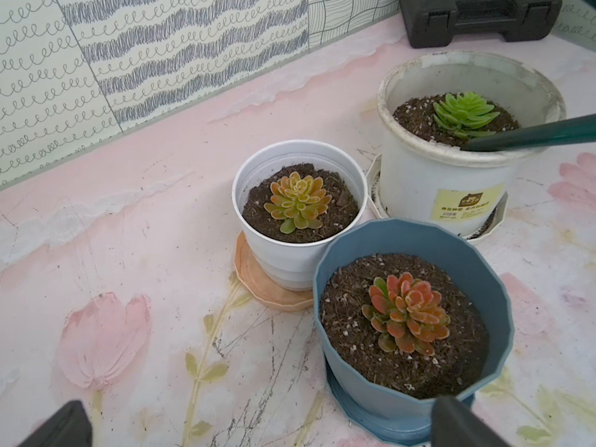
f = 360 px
Is the green succulent near x=464, y=113 leftward or rightward of the gripper? Reply in plain English.
Answer: Relative to the gripper, the green succulent near x=464, y=113 is on the right.
Would a move to the left bring the gripper in line with the big white pot near x=442, y=182?
Answer: No
Determine the vertical component, in the gripper camera image, of the green succulent near x=464, y=113's offset from the gripper's pointing line. Measure in inches. Reply in plain English.
Answer: According to the wrist camera, the green succulent near x=464, y=113 sits relative to the claw's center line at 0.4 inches up.
